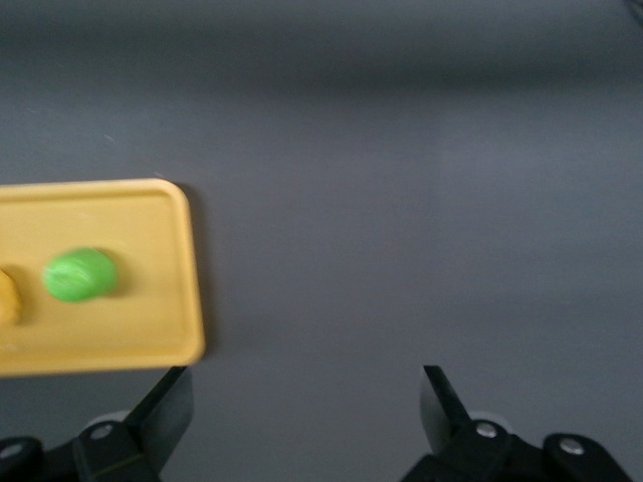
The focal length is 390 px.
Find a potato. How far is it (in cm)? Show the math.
Location: (6, 298)
Edges: (10, 277), (10, 324)
Size in pixels = 324 - 277 = 47 px
Real size: about 6.6 cm
Distance = focal length * real size / size in pixels = 390 * 6.6 / 47 = 54.8 cm
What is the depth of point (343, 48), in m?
0.518
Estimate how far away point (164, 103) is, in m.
0.524
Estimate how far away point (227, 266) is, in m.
0.564
